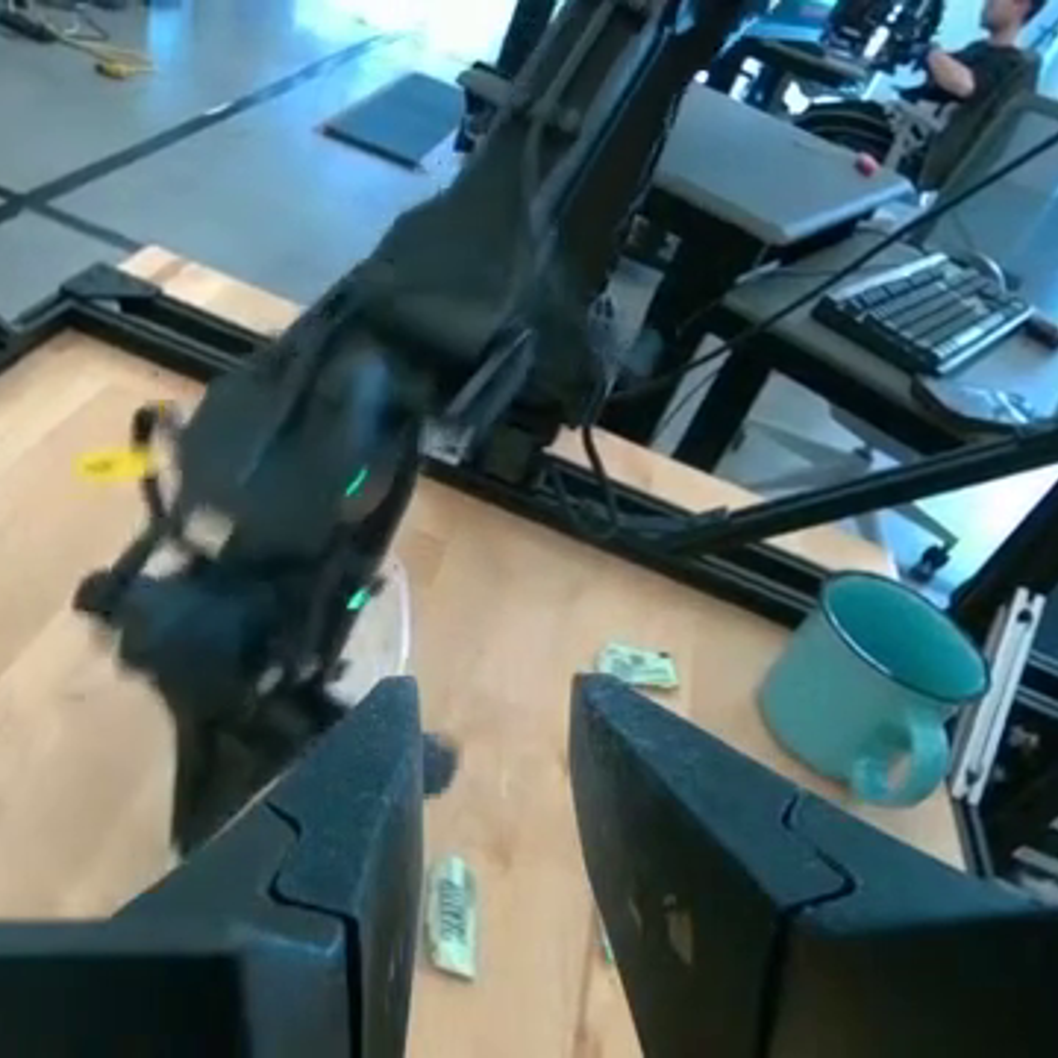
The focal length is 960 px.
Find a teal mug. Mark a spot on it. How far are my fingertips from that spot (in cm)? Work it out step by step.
Where the fingertips would meet: at (489, 705), depth ~ 11.0 cm
Teal mug: at (880, 665), depth ~ 55.3 cm
Ahead = object depth - fingertip depth = 55.3 - 11.0 = 44.3 cm
Right of the fingertips ~ 26.9 cm
Down from the fingertips ~ 5.5 cm
Straight-line distance = sqrt(ahead**2 + right**2 + down**2) = sqrt(44.3**2 + 26.9**2 + 5.5**2) = 52.1 cm
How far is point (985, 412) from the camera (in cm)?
96.4
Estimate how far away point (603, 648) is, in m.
0.644
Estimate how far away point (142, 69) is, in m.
3.738
